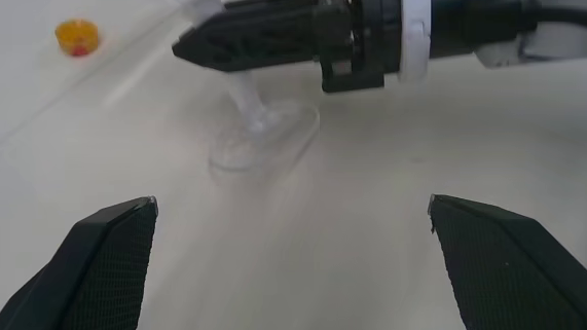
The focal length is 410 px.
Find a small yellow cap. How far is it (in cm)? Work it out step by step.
Location: (76, 35)
Edges: (57, 38), (99, 38)
Size in pixels = 99 - 57 = 42 px
Physical size ~ 2.9 cm
Depth = focal length * physical size / size in pixels = 410 * 2.9 / 42 = 28.3 cm
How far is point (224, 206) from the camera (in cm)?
22.0
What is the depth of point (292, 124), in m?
0.25
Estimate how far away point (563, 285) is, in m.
0.06
